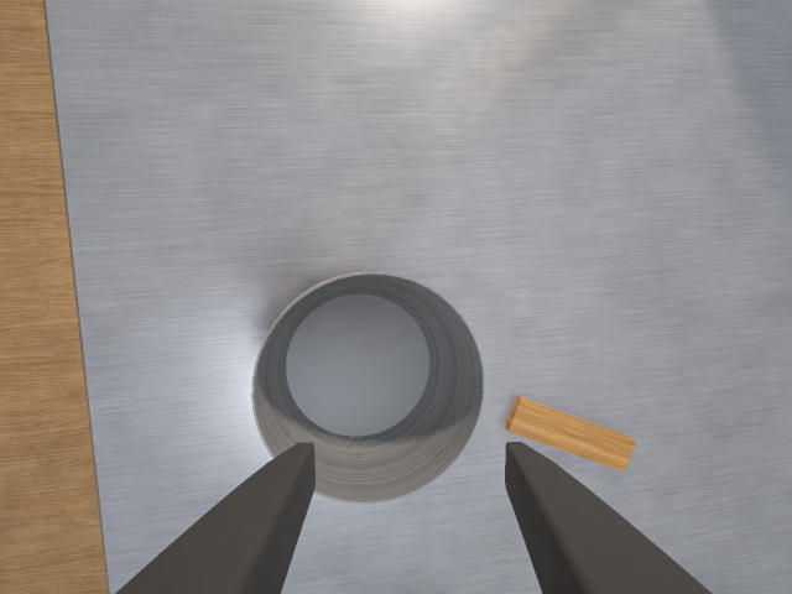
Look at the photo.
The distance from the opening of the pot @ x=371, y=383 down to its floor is 5 centimeters.
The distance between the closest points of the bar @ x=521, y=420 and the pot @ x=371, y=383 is 5 centimeters.
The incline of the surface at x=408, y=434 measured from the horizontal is 67 deg.
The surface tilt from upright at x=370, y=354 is 90 deg.
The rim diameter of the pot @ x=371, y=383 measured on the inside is 10 centimeters.
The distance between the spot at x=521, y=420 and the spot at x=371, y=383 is 9 centimeters.
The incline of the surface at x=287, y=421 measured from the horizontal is 70 deg.
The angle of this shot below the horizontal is 79 deg.
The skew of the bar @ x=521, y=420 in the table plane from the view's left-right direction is 22 deg.
